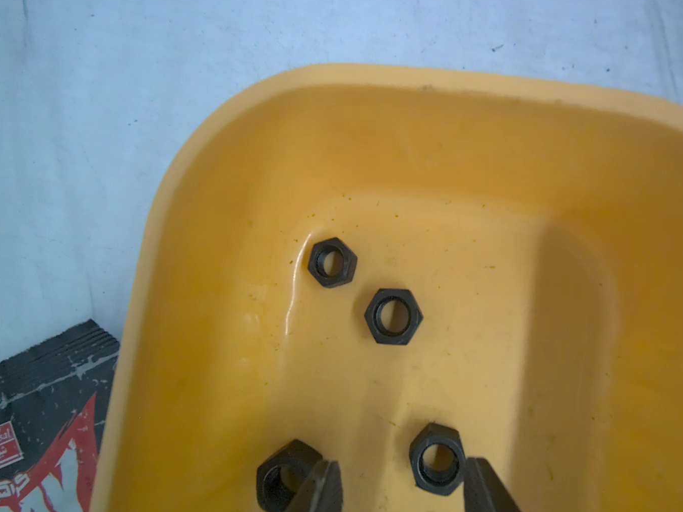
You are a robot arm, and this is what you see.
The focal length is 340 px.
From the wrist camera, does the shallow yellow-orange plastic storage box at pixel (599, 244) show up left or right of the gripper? Right
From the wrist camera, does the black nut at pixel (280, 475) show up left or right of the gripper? Left
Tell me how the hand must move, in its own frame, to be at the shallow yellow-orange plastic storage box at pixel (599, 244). Right: 0.078 m, up: 0.042 m, forward: 0.055 m
